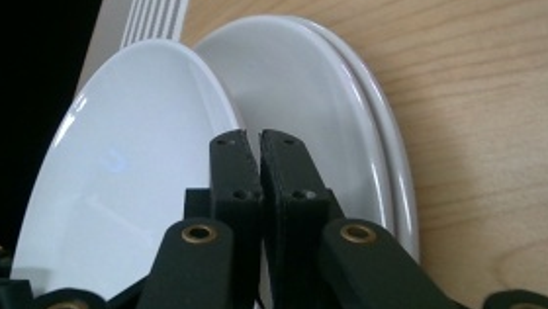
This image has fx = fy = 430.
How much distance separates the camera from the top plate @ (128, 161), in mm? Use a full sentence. From where the picture was taken, the top plate @ (128, 161) is about 211 millimetres away.
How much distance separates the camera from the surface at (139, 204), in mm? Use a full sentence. From where the picture was taken, the surface at (139, 204) is about 204 millimetres away.
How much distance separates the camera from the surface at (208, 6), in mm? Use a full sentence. From where the picture was taken, the surface at (208, 6) is about 271 millimetres away.
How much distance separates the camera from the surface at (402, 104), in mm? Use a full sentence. From where the picture was taken, the surface at (402, 104) is about 135 millimetres away.
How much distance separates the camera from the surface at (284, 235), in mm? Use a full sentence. From where the picture was taken, the surface at (284, 235) is about 78 millimetres away.
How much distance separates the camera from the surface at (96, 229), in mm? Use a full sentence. From where the picture was taken, the surface at (96, 229) is about 216 millimetres away.
